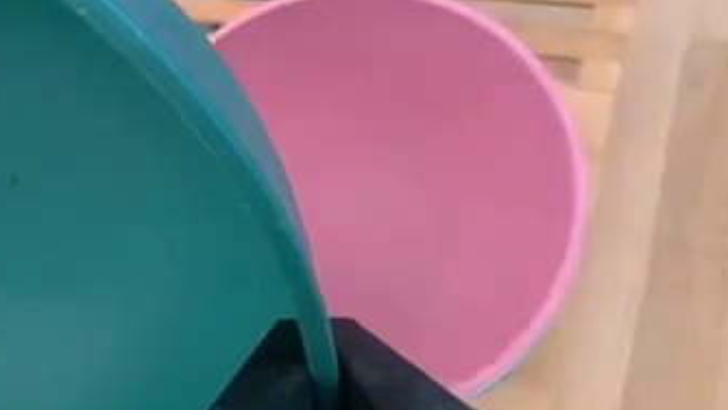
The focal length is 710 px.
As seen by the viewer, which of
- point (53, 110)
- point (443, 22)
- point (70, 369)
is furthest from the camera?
point (443, 22)

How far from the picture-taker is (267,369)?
85 mm

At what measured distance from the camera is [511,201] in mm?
241

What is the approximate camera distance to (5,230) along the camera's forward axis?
0.129m

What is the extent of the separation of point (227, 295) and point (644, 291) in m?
0.397

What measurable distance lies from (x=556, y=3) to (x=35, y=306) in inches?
11.10

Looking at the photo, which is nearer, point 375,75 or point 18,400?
point 18,400

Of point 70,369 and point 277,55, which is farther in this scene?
point 277,55

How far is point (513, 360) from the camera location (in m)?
0.206

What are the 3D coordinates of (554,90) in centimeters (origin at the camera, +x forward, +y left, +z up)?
(22.7, -5.6, 3.4)

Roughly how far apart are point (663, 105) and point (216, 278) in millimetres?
439

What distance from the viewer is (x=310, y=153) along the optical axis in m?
0.272

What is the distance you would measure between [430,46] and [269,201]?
18.0 centimetres

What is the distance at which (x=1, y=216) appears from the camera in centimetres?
12.7

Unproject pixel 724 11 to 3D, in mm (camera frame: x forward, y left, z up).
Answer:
(504, -231, 125)

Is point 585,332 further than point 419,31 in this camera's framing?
Yes

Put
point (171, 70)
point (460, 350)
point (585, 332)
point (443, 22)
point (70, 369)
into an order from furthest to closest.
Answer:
point (585, 332)
point (443, 22)
point (460, 350)
point (70, 369)
point (171, 70)

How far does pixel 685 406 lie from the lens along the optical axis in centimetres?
44.1

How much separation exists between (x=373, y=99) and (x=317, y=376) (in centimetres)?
18.8

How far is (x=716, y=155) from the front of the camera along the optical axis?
47.9cm

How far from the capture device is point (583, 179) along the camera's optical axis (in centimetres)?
21.8

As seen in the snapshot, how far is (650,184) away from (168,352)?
415 millimetres

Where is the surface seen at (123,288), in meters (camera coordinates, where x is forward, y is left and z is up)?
(0.128, 0.046, -0.016)
